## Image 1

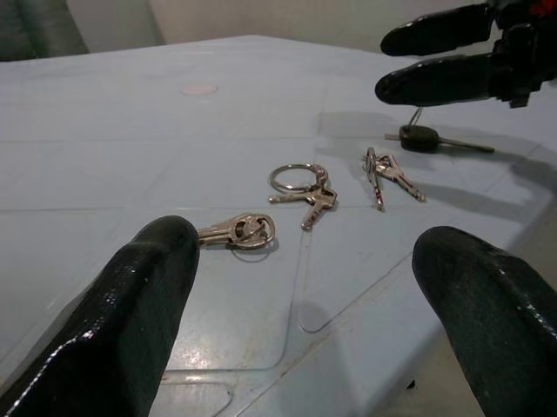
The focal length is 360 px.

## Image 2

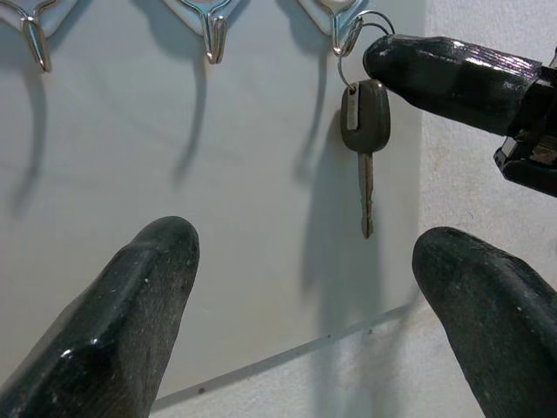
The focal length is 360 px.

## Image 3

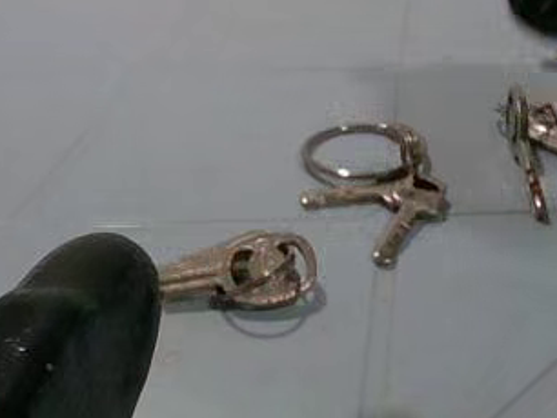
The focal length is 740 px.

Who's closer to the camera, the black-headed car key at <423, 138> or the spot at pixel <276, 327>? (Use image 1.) The spot at pixel <276, 327>
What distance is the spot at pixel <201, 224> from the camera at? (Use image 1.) 8.5 inches
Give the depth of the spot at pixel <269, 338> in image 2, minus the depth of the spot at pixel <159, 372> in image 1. 5.1 inches
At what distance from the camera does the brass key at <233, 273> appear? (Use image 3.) 7.8 inches
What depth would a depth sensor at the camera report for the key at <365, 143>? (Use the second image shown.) 6.7 inches
